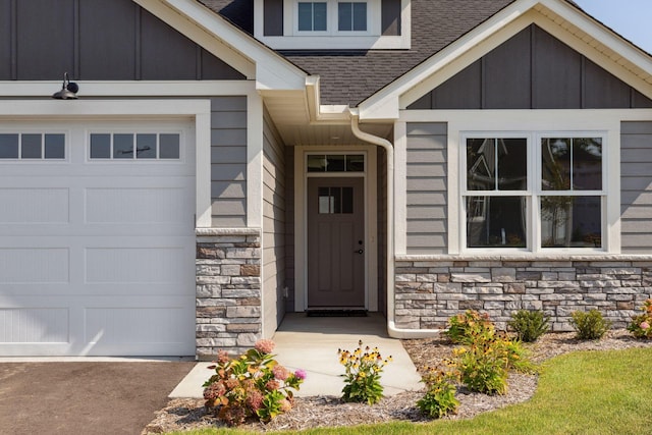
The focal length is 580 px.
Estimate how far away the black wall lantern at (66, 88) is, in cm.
610.2
